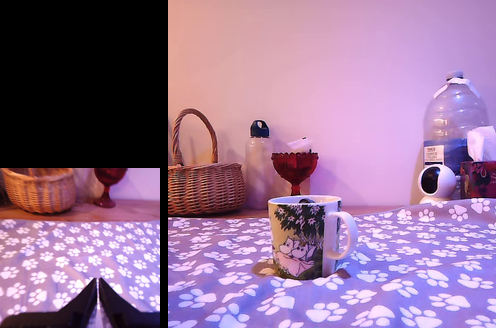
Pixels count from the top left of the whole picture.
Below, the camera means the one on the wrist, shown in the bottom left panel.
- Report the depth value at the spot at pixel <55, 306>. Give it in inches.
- Somewhere near 10.5 inches.
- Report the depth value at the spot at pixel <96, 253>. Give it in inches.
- Somewhere near 15.1 inches.
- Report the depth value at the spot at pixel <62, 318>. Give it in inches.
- Somewhere near 2.2 inches.
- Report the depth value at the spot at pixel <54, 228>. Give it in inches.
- Somewhere near 18.1 inches.
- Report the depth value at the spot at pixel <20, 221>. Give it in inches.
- Somewhere near 18.3 inches.
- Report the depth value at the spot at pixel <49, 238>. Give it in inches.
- Somewhere near 16.5 inches.
